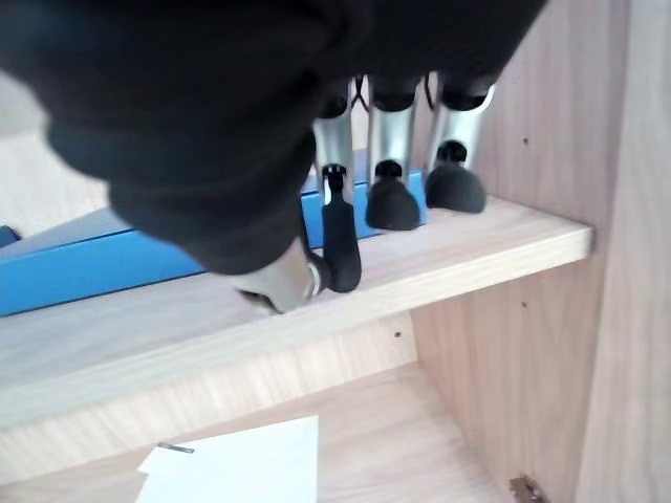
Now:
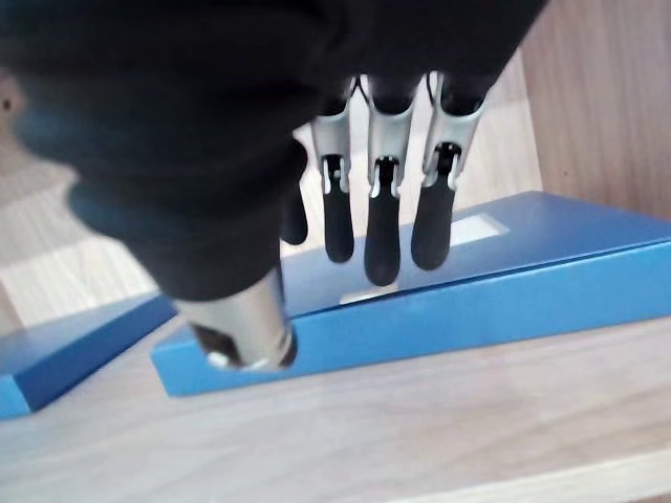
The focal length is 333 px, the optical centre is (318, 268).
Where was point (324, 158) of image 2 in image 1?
moved
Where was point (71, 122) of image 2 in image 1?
on the gripper
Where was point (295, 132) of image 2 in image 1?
on the gripper
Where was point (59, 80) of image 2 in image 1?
on the gripper
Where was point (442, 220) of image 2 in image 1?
moved
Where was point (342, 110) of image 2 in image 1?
on the gripper
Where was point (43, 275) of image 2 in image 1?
out of view
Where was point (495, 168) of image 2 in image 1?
hidden
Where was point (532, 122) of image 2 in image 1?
hidden
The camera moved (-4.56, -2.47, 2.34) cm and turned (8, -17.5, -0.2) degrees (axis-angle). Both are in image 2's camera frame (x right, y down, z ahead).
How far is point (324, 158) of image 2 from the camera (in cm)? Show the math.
Match in image 1: it moved, so can't triangulate
Estimated depth ≈ 14.0 cm
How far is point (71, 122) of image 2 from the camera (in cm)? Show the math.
Match in image 1: it moves with the camera, so can't triangulate
Estimated depth ≈ 4.3 cm
